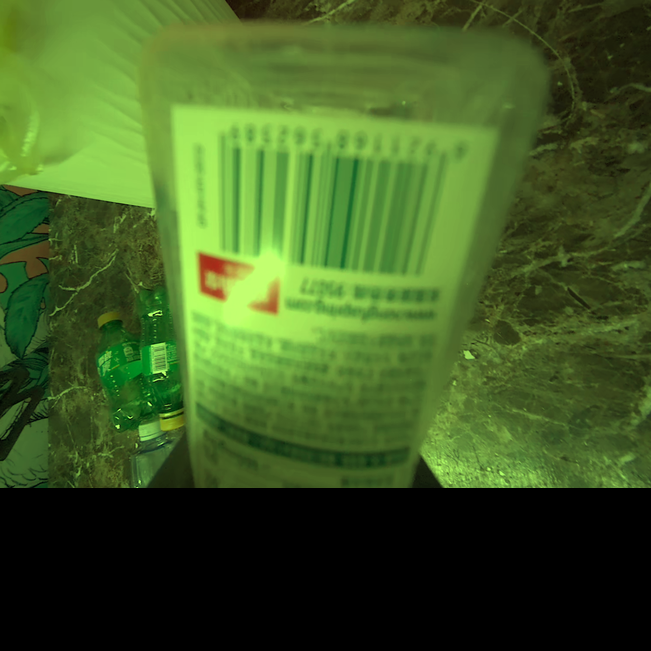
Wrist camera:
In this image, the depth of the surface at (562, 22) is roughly 243 mm.
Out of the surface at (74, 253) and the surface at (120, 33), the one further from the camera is the surface at (74, 253).
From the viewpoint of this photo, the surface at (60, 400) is 509 mm away.
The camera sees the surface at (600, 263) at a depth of 218 mm.
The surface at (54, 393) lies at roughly 523 mm from the camera.
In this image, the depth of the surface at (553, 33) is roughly 244 mm.
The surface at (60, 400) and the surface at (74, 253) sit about 275 mm from each other.
